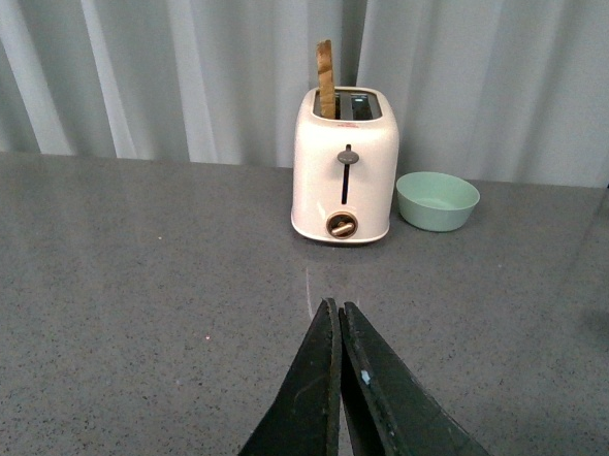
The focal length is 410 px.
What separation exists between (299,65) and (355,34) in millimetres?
102

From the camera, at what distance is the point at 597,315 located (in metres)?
0.457

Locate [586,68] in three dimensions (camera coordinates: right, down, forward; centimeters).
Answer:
(43.8, -24.7, 64.0)

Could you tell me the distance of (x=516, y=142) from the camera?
2.346 feet

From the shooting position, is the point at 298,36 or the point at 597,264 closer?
the point at 597,264

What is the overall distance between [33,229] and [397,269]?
1.693ft

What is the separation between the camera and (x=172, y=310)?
44.8 cm

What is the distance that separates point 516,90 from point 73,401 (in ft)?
2.405

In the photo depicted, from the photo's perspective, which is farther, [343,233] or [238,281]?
[343,233]

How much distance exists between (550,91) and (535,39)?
89mm

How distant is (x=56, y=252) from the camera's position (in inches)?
21.12

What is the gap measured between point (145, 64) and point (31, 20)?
0.624 ft

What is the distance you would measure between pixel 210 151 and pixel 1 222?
1.147 feet

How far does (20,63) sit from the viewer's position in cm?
70.8

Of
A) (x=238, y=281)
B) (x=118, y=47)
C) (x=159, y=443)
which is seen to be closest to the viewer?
(x=159, y=443)

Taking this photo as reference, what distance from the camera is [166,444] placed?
1.042 feet

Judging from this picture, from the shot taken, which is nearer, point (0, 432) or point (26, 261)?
point (0, 432)

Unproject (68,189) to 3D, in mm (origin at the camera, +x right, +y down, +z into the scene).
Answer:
(-406, -67, 698)

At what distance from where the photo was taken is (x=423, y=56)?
0.657 metres

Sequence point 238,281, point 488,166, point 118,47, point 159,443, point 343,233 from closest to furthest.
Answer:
1. point 159,443
2. point 238,281
3. point 343,233
4. point 118,47
5. point 488,166

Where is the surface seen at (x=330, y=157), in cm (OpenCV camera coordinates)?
(3.1, -8.2, 48.0)

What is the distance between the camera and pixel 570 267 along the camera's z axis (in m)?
0.531

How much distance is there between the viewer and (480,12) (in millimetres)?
607
